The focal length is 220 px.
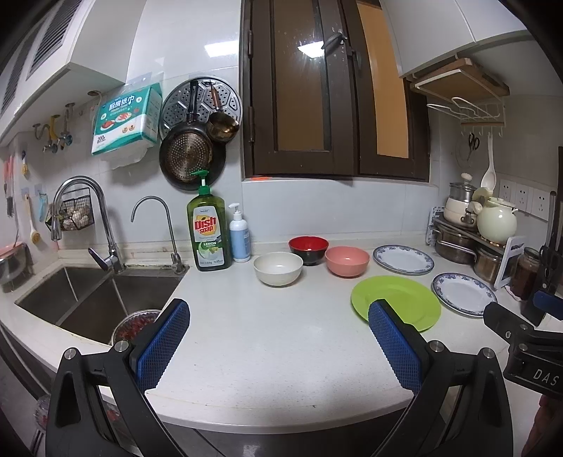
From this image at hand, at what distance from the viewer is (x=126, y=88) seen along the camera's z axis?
49.0cm

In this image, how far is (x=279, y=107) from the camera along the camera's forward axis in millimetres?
636

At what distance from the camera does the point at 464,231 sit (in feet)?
1.714

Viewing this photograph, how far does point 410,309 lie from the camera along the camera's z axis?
0.396 m

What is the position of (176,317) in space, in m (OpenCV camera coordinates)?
(-0.050, 0.038, 0.091)

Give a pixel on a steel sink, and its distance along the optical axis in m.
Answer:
(98,299), 0.518 m

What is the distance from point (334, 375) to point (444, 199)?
2.700ft

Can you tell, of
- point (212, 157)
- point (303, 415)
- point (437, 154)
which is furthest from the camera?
point (437, 154)

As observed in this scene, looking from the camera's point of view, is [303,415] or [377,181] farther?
[377,181]

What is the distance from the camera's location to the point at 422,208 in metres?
0.708

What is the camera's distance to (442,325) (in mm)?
332

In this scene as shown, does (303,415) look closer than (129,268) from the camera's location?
Yes

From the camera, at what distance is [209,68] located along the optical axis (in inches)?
20.23

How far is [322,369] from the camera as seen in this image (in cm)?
29.1

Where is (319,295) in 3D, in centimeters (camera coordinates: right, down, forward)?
(9.5, 13.4, 49.2)

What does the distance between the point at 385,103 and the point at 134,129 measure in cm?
87.1

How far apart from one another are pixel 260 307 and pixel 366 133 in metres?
0.676

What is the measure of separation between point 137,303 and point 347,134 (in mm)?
912
